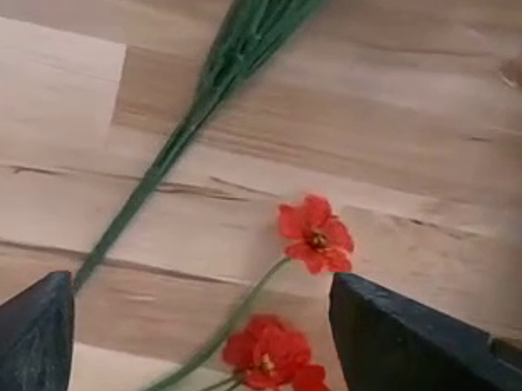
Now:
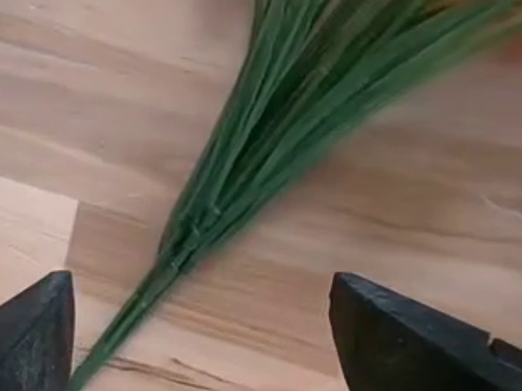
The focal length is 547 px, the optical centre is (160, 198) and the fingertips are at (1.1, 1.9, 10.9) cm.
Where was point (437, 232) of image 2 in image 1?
[418, 51]
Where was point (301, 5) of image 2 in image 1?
out of view
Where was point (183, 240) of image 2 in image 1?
[227, 68]
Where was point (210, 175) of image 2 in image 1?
[251, 7]
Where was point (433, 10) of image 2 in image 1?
out of view
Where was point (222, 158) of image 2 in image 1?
out of view
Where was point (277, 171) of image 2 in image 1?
[305, 1]
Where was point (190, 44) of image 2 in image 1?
out of view
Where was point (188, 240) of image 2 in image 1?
[233, 66]
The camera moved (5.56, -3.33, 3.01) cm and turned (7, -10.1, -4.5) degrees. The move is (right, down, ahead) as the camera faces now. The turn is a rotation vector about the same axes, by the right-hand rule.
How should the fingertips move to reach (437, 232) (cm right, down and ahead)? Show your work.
Match in image 1: (418, 51)
Lens distortion: small
With the camera's turn undone = (418, 51) rotated by (-7, 10.1, 4.5) degrees = (549, 135)
Disparity in x = 549 - 437 = 112 px
Pixels from centre = 549 - 160 = 389 px
Depth = (focal length · move right - pixels from centre · move ahead) / disparity = (547 · 5.56 - 389 · 3.01) / 112 = (3041.32 - 1170.89) / 112 = 1870.43 / 112 = 16.7 cm
Right of the camera = (x - centre x) · depth / focal length = (437 - 160) · 16.7 / 547 = 8.5 cm
Down from the camera = (y - centre y) · depth / focal length = (232 - 198) · 16.7 / 547 = 1.0 cm
From the fingertips = (right, down, depth) - fingertips = (8.5, 1.0, 16.7) - (1.1, 1.9, 10.9) = (7.4, -0.9, 5.8) cm
Between the fingers? no
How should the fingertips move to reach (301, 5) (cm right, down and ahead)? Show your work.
Match in image 1: out of view, so can't triangulate
Estimated depth ≈ 15.1 cm
Right of the camera = (x - centre x) · depth / focal length = (301 - 160) · 15.1 / 547 = 3.9 cm
Down from the camera = (y - centre y) · depth / focal length = (5 - 198) · 15.1 / 547 = -5.3 cm
From the fingertips = (right, down, depth) - fingertips = (3.9, -5.3, 15.1) - (1.1, 1.9, 10.9) = (2.8, -7.2, 4.2) cm
Between the fingers? no
